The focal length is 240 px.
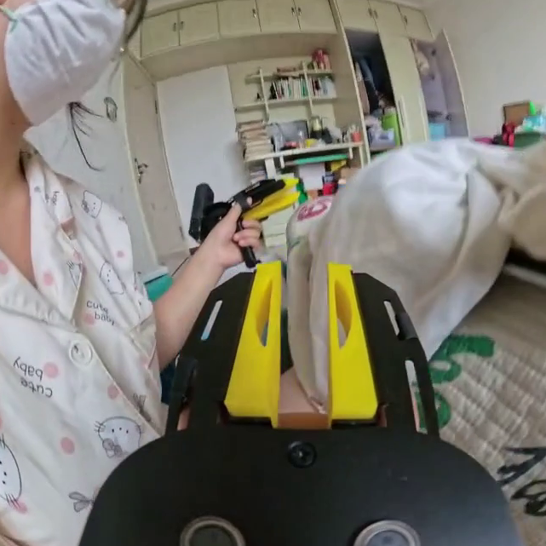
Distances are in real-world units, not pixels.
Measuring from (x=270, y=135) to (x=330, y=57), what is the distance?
163.6 centimetres

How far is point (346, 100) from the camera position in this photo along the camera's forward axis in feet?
8.91

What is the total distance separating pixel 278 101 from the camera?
2.85 m

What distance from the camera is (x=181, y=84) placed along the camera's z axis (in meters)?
2.86

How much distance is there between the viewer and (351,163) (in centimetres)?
298.9

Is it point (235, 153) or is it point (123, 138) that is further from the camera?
point (235, 153)

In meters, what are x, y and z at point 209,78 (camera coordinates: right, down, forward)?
(-1.032, -2.852, 2.855)

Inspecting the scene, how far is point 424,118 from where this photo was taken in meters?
2.56

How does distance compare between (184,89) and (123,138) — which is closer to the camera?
(123,138)

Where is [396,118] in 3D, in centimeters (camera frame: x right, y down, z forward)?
(164.2, -214.0, 261.9)

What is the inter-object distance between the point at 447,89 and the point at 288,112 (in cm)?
250.4

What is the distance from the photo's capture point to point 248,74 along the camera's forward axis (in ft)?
9.37

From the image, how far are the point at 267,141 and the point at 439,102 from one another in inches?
110.40

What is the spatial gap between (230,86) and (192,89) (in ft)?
1.91

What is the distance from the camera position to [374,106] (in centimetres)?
264.6

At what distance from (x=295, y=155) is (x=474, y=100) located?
8.911 feet

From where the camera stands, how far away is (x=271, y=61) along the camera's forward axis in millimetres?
2796

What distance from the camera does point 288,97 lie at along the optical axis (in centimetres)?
286.8

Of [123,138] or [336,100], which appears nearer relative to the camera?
[123,138]

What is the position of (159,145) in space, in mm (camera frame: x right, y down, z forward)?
(-1722, -1851, 3090)

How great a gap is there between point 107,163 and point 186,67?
2178 millimetres
